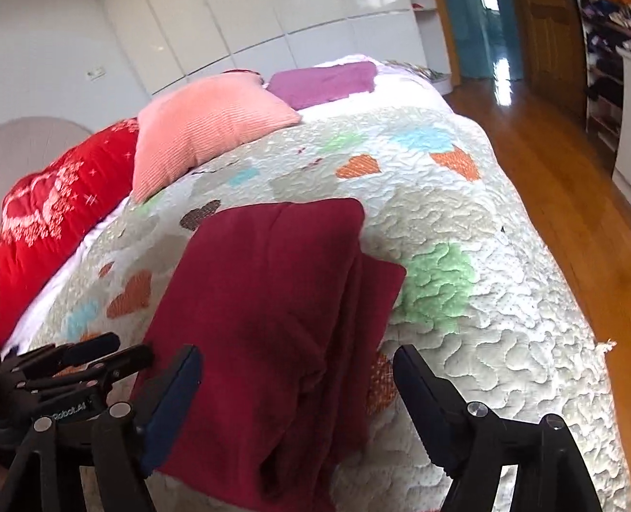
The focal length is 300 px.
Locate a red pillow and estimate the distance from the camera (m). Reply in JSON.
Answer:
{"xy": [65, 218], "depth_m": 0.542}

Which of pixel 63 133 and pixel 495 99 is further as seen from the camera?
pixel 495 99

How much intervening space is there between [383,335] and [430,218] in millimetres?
140

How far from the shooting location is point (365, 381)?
0.178 m

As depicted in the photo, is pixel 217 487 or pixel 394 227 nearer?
pixel 217 487

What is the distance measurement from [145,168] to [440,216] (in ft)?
1.928

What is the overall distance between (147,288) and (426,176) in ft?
1.270

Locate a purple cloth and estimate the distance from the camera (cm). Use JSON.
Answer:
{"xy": [325, 81], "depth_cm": 74.2}

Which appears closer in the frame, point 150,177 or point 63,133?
point 150,177

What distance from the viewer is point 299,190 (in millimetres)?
397

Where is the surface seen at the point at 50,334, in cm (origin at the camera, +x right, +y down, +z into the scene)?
(-46.3, 13.3, 35.3)

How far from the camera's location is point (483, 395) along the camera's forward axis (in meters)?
0.154

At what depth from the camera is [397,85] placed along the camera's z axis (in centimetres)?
66.1

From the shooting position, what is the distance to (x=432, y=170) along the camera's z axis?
33.9 centimetres

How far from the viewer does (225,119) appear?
0.564m

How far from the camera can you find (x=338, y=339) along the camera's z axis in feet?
0.599

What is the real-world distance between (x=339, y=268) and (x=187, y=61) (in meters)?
2.332

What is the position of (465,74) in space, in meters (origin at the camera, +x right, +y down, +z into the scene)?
(1.444, -1.729, 2.173)

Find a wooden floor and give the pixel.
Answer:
(555, 199)

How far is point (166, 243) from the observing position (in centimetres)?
42.4

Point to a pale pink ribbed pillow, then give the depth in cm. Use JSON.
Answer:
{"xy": [205, 132], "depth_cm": 56.3}
